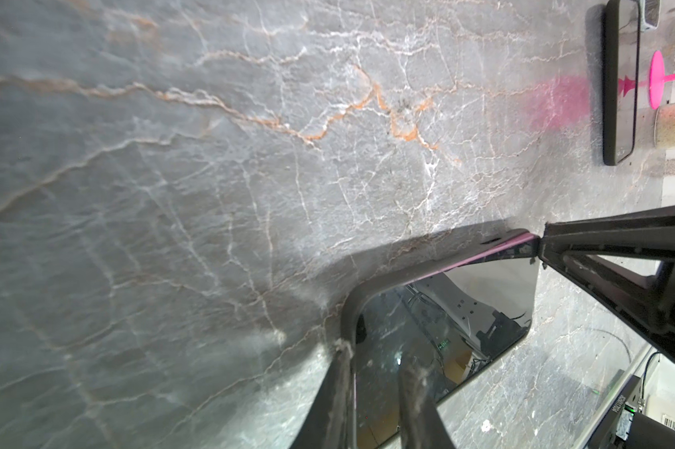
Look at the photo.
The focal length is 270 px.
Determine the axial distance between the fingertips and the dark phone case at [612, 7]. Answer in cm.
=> I'd say 23.5 cm.
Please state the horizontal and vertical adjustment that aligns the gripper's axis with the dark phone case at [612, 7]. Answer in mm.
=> Move the gripper 222 mm to the right and 135 mm up.
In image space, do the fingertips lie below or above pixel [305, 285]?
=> In the camera image, the fingertips are below pixel [305, 285].
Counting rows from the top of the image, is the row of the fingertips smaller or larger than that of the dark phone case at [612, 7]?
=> The row number is larger for the fingertips.
